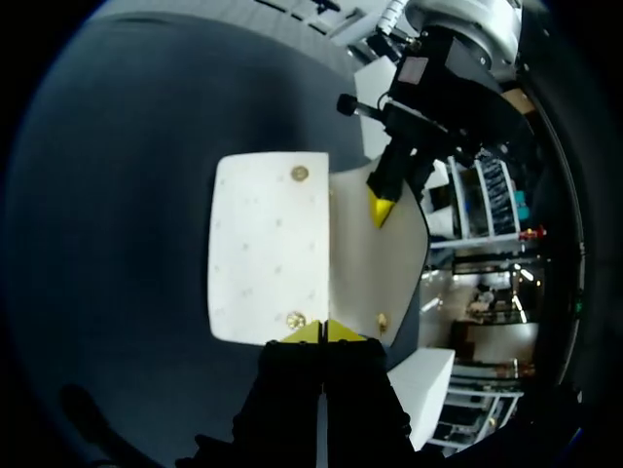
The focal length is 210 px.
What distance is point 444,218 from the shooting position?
2119 mm

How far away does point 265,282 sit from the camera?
193 millimetres

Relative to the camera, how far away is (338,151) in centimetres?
41.5

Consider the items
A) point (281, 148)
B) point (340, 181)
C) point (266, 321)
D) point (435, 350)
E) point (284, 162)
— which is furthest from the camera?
point (435, 350)

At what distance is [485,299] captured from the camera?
2.772 m

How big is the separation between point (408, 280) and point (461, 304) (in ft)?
13.317

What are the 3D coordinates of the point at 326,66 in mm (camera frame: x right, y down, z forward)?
(14, -507, 439)

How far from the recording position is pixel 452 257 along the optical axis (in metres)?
2.186

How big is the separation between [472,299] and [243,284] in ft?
13.479

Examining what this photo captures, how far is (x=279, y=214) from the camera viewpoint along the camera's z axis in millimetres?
205

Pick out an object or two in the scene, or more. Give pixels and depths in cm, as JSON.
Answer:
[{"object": "snap", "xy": [297, 318], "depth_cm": 18.7}]

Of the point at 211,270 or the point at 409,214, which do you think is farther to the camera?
the point at 211,270

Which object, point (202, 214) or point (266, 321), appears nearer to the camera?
point (266, 321)

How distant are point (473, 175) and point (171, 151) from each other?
3.107m

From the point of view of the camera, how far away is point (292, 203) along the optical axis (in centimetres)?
20.7

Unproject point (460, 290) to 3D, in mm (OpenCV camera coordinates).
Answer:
(2598, 896, 3150)

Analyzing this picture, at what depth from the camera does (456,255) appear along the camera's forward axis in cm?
226.4

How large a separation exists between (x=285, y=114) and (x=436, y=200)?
2.871 m
